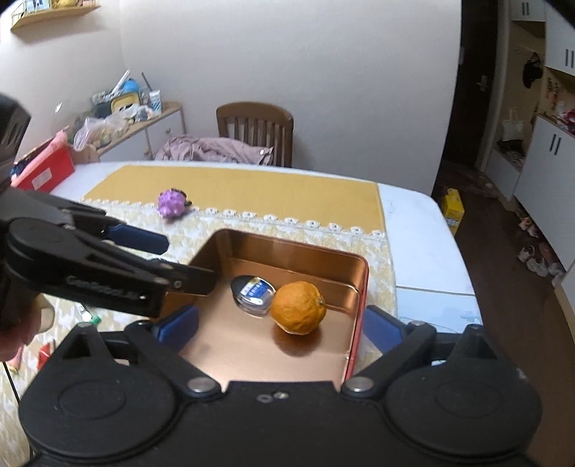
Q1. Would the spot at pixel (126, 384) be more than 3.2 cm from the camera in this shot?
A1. yes

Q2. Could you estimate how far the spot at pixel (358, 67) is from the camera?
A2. 90.5 cm from the camera.

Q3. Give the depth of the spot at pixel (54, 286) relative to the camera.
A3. Maybe 8.0 cm.

